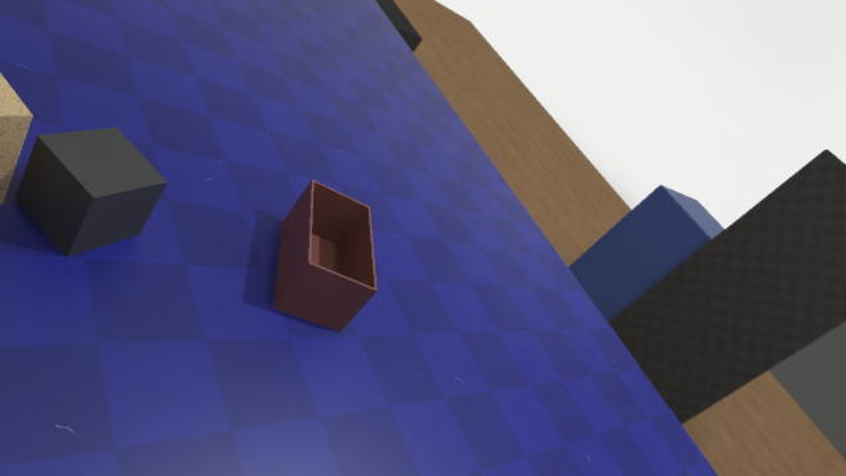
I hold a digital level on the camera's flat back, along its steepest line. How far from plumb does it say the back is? 28°.
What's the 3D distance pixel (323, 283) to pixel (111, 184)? 0.118 m.
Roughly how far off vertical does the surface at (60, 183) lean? 0°.
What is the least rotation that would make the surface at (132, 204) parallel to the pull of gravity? 0°.
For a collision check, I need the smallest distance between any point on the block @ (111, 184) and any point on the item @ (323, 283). 0.081 m.
